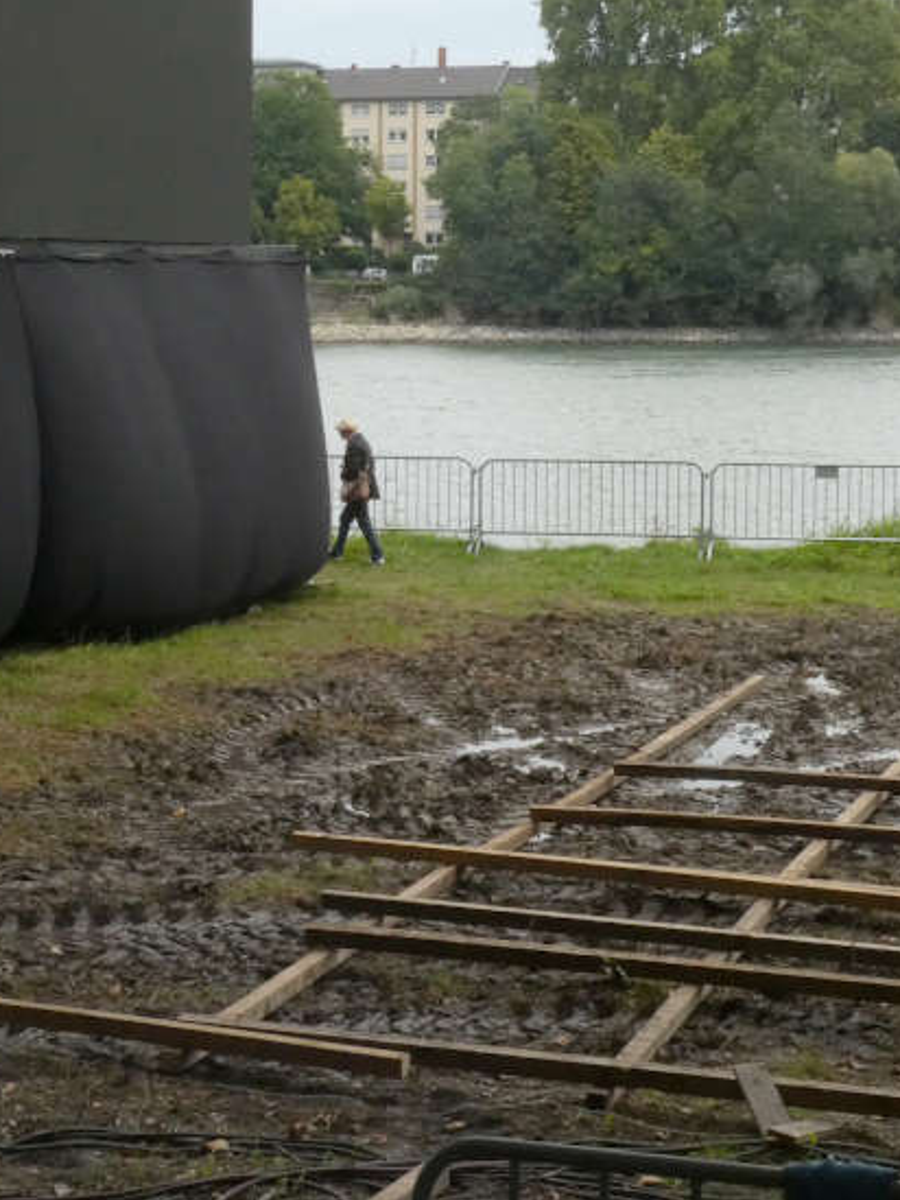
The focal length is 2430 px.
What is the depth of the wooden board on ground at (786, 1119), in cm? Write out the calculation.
Opposite edges: (733, 1073), (820, 1141)
True span: about 39.2 cm
Span in the image = sqrt((820 - 733)^2 + (1141 - 1073)^2) = 110 px
Distance from the camera = focal length * true span / span in the image = 2430 * 39.2 / 110 = 866.0 cm
